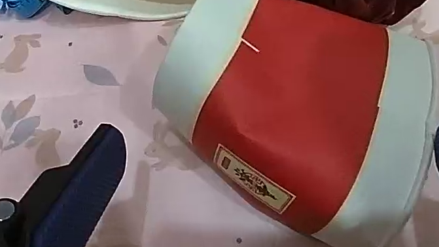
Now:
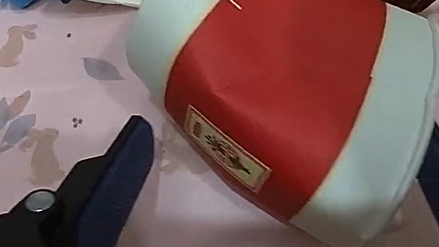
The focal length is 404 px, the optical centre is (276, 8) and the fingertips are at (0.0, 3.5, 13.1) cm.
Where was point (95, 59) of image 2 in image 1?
[94, 66]
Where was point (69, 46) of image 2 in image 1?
[71, 53]
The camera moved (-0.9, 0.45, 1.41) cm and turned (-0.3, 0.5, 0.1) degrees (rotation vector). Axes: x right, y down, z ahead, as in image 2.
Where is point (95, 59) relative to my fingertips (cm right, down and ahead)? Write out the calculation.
Same point in image 1: (94, 66)
Lens distortion: too large to triangulate
Estimated depth ≈ 14.9 cm
Right of the camera ≈ -7.3 cm
Down from the camera ≈ 2.1 cm
From the fingertips = (right, down, depth) - fingertips = (-7.3, 2.1, 14.9) - (0.0, 3.5, 13.1) = (-7.3, -1.4, 1.8) cm
Between the fingers? no
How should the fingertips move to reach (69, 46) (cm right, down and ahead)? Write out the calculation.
Same point in image 1: (71, 53)
Lens distortion: too large to triangulate
Estimated depth ≈ 15.2 cm
Right of the camera ≈ -8.6 cm
Down from the camera ≈ 1.6 cm
From the fingertips = (right, down, depth) - fingertips = (-8.6, 1.6, 15.2) - (0.0, 3.5, 13.1) = (-8.6, -1.9, 2.1) cm
Between the fingers? no
